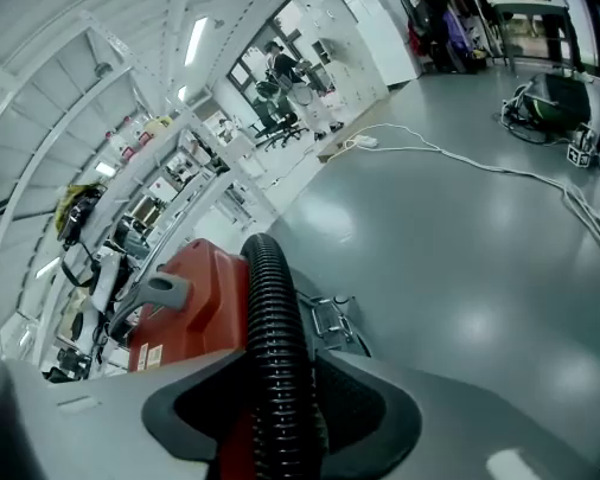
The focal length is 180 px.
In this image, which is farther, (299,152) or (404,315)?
(299,152)

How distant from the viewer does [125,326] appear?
0.466 feet

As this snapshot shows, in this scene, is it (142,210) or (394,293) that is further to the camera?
(142,210)

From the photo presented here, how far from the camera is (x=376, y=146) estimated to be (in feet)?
3.391

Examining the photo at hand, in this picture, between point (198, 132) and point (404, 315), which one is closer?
point (404, 315)

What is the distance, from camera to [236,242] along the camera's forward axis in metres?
1.433

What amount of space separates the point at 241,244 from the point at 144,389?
1.372m

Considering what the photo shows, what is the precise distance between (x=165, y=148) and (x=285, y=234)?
914 mm

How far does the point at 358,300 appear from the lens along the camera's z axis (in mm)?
486

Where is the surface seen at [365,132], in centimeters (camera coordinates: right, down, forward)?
(51.8, -84.2, 128.1)

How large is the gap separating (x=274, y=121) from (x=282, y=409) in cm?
485.5

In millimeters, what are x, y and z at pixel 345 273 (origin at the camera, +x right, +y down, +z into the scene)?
(150, 107, 573)

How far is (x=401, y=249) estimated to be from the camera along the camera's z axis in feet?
1.717

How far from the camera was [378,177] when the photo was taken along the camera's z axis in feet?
2.683

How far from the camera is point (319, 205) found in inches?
36.14

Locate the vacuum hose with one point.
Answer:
[279,390]

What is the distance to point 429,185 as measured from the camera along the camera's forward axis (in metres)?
0.624

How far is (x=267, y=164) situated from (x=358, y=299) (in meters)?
3.597
